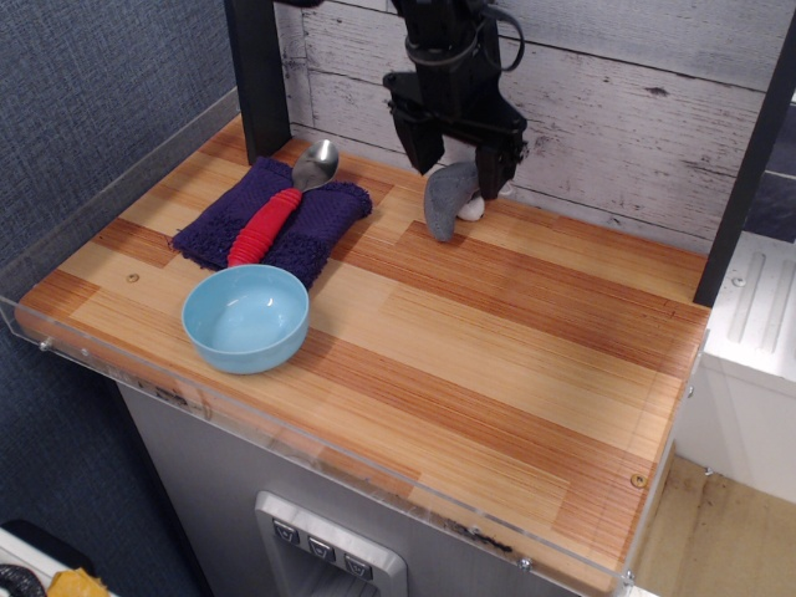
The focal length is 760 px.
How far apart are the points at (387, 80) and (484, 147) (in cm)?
7.9
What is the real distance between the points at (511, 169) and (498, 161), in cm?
4.0
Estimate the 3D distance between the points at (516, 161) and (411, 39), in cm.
9.6
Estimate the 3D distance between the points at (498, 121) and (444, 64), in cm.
5.1
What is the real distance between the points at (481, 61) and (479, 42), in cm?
1.3
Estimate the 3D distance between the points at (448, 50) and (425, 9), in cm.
2.7
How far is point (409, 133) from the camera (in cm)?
48.3
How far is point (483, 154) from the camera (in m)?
0.45
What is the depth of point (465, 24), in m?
0.41
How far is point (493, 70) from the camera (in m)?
0.45
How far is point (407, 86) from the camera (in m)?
0.47
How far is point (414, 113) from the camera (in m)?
0.48
